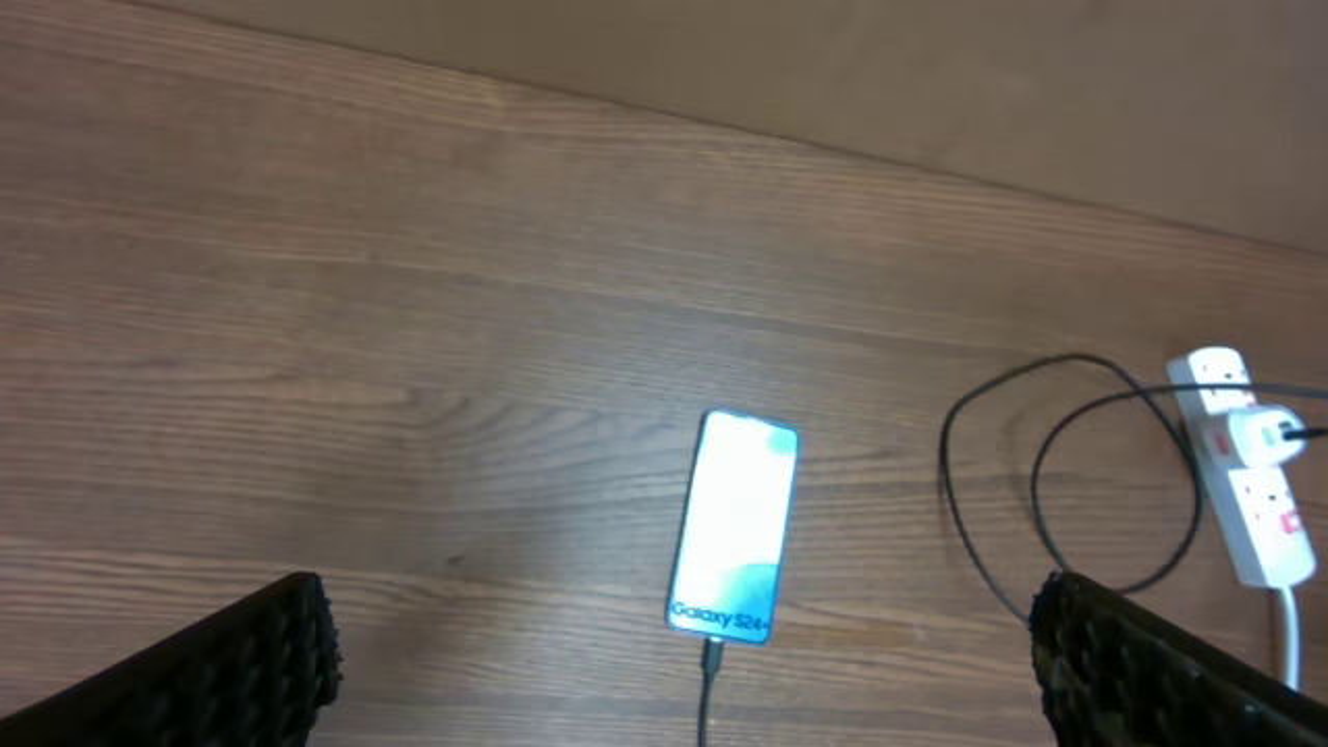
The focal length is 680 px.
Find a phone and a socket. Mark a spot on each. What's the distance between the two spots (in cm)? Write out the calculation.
Phone: at (739, 496), depth ≈ 49.3 cm
Socket: at (1252, 499), depth ≈ 57.2 cm
Gap across the image ≈ 44.9 cm
Depth gap = 57.2 − 49.3 = 7.9 cm
Straight-line distance = √(gap across the image² + depth gap²) = √(44.9² + 7.9²) = 45.6 cm
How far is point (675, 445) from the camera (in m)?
0.498
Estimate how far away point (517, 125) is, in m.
0.525
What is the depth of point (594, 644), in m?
0.457
